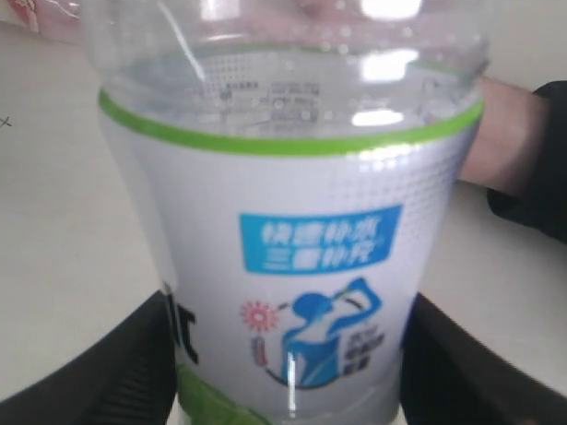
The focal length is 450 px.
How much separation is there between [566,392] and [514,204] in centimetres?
15.3

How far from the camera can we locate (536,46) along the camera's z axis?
320mm

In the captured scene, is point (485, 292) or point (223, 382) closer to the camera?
point (223, 382)

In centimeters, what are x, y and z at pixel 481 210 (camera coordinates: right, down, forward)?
(14.0, -0.1, 32.2)

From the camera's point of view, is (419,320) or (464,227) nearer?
(419,320)

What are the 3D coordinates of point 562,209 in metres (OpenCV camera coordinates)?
(0.155, -0.002, 0.253)

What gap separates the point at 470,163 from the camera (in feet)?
0.89

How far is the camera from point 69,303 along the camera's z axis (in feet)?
1.05

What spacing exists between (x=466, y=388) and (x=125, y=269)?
0.924 feet

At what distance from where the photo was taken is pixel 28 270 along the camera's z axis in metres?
0.32

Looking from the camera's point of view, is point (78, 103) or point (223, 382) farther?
point (78, 103)

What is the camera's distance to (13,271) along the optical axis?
320mm

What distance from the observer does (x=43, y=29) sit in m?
0.28

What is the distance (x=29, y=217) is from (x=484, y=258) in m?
0.32

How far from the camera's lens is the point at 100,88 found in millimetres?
313

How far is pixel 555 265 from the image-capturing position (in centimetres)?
32.3

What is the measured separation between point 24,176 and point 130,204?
75mm

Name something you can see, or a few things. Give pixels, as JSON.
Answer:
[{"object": "green-lime bottle", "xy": [288, 252]}]
